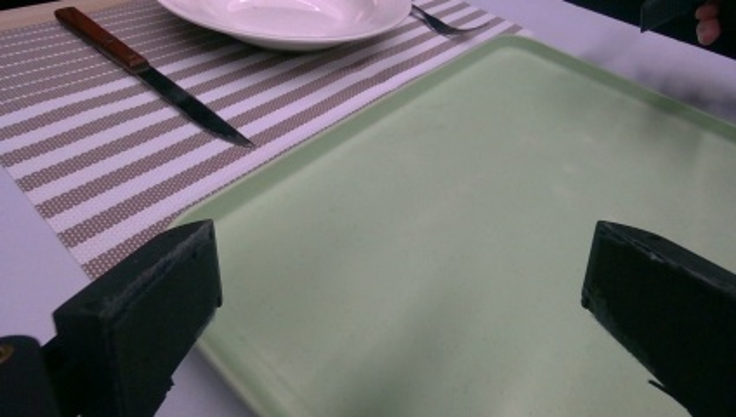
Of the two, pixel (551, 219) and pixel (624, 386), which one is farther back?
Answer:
Pixel (551, 219)
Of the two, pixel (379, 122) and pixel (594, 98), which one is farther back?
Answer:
Pixel (594, 98)
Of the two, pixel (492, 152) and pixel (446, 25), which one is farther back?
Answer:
Pixel (446, 25)
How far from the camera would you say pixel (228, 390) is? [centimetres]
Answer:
About 14 cm
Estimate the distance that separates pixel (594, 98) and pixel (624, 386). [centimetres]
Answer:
About 25 cm
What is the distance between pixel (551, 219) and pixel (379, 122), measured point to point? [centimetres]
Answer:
About 12 cm
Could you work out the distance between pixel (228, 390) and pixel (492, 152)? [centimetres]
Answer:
About 20 cm
